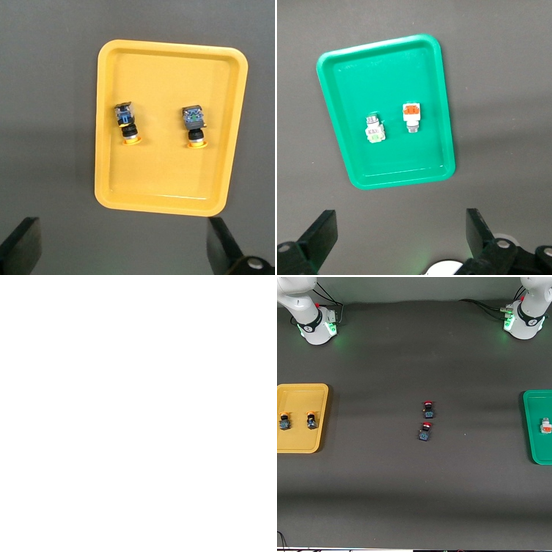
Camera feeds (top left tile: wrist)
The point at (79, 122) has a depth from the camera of 22.3 inches.
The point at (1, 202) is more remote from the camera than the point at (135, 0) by 5.5 inches.
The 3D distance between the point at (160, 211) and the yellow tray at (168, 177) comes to 2.8 inches.
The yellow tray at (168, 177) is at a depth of 23.2 inches.
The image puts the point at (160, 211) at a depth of 23.0 inches.
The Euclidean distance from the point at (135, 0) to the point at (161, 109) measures 8.0 inches.
